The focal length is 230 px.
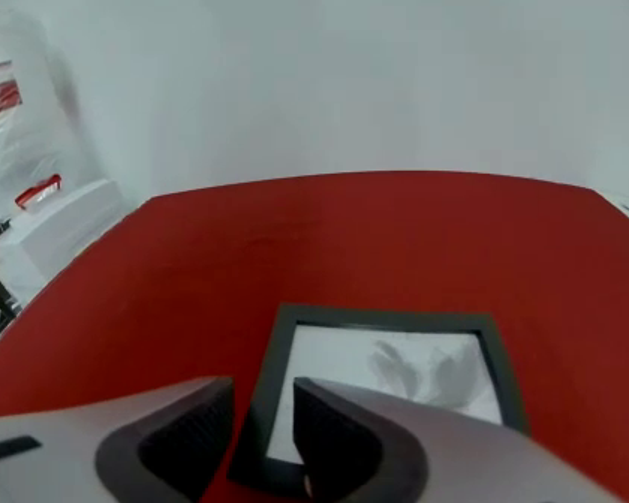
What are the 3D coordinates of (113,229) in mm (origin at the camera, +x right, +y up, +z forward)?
(-391, 52, 334)

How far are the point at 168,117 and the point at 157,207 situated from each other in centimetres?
19.9

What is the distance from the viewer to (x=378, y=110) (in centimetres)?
40.1

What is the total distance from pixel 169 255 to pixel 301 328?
0.679 ft

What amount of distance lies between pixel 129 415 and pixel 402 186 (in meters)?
0.431

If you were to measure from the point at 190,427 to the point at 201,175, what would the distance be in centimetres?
50.9

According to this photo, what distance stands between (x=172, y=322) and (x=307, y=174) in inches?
15.35

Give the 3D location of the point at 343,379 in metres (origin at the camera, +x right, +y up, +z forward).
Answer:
(0.019, -0.070, 0.117)

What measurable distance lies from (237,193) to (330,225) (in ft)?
0.724

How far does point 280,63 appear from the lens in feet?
1.149

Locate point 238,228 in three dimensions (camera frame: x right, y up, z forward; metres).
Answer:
(-0.101, 0.033, 0.294)

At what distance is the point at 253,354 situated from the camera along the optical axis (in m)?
0.142

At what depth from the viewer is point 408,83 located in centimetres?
37.3

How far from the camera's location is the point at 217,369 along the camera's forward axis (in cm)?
13.1

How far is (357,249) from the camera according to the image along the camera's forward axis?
24.3 cm

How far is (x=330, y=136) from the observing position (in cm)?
42.7

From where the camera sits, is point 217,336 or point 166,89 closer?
point 217,336

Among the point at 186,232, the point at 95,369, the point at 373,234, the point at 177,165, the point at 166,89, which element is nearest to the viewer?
the point at 95,369

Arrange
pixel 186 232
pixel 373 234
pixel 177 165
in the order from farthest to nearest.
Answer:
1. pixel 177 165
2. pixel 186 232
3. pixel 373 234

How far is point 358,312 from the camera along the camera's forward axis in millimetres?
159

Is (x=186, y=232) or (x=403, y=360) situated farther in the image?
(x=186, y=232)

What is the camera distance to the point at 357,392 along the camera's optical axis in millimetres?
90

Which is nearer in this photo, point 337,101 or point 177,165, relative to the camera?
point 337,101
